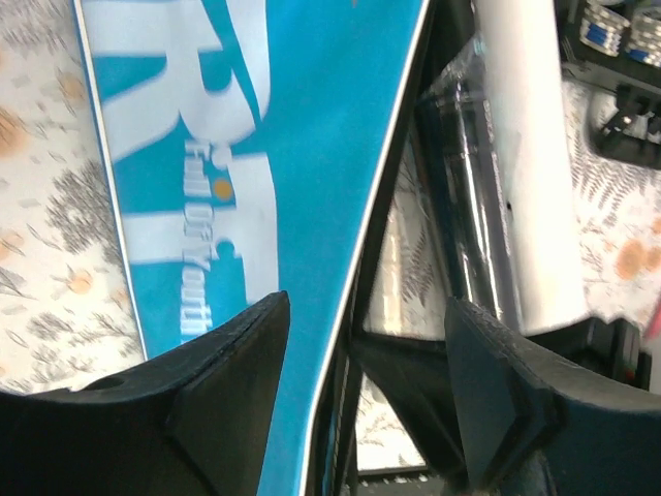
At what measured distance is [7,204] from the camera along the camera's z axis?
276 mm

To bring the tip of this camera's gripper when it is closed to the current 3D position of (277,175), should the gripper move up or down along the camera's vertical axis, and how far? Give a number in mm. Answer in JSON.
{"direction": "up", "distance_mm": 61}

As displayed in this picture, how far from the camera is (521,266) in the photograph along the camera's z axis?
35.8cm

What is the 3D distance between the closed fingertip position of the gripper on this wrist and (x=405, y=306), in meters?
0.238

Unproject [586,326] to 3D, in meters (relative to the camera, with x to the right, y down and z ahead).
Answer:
(0.104, 0.032, 0.171)

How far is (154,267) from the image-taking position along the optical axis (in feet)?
0.911

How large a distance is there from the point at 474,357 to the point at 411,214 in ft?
0.872

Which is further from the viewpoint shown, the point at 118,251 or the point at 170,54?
the point at 118,251

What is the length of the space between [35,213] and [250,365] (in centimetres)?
23.7

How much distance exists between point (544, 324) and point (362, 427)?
0.184m

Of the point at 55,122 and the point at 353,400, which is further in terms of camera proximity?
the point at 55,122

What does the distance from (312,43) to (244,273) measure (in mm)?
132

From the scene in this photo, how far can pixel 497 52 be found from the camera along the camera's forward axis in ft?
0.996

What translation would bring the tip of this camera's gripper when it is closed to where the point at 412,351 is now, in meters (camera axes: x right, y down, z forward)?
(0.028, 0.030, 0.062)

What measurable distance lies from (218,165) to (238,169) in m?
0.012

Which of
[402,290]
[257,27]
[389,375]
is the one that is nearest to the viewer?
[389,375]

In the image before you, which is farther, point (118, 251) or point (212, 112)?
point (118, 251)

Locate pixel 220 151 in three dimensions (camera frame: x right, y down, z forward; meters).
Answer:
(-0.062, -0.055, 0.261)

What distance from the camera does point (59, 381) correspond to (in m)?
0.304

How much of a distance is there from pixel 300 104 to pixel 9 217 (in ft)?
0.608

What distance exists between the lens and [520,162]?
327mm

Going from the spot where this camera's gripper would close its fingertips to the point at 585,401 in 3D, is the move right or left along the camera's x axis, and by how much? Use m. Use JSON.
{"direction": "right", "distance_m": 0.024}

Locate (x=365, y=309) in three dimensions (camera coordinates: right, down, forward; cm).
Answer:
(1.8, 3.2, 23.0)

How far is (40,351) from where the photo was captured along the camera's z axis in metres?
0.297

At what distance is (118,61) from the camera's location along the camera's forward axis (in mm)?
265

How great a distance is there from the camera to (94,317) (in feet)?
0.994

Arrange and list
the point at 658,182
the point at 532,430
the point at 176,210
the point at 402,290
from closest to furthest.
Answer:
the point at 532,430, the point at 176,210, the point at 402,290, the point at 658,182
